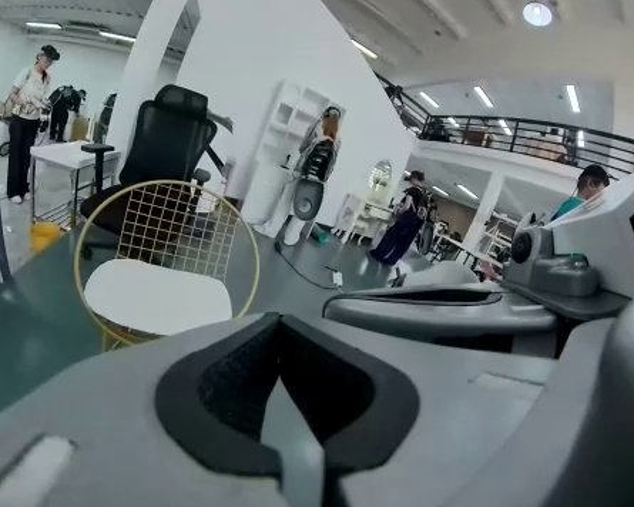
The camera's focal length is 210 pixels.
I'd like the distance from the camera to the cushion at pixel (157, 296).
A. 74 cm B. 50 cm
B. 50 cm
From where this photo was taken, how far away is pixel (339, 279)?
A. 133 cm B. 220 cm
B. 220 cm
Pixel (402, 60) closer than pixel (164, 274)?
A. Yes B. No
B. No
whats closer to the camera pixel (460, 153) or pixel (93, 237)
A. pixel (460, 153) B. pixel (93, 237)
B. pixel (93, 237)
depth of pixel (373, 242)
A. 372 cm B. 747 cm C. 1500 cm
A. 372 cm
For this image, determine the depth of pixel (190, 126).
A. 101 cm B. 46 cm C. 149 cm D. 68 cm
A. 101 cm
